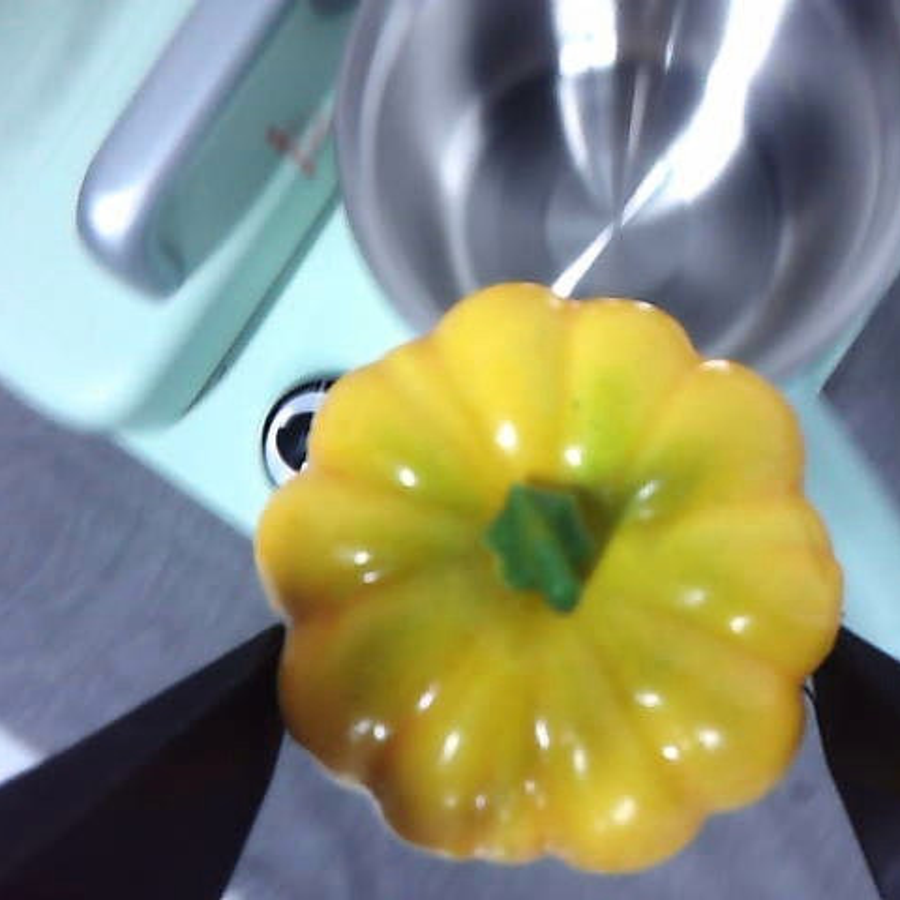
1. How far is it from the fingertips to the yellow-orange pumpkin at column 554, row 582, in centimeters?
3.8
